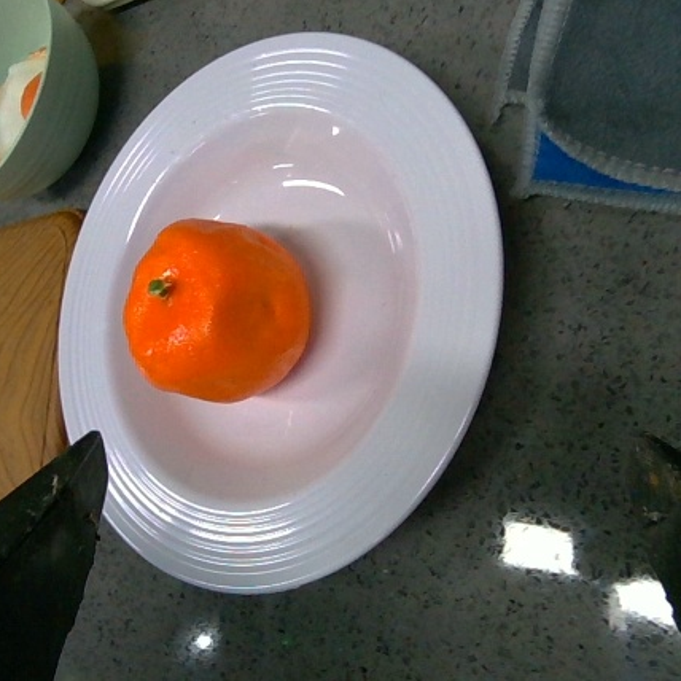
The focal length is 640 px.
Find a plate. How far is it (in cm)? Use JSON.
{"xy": [428, 190], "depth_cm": 21.1}
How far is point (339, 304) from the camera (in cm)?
25.3
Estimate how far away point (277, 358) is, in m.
0.23
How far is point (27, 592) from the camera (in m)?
0.08
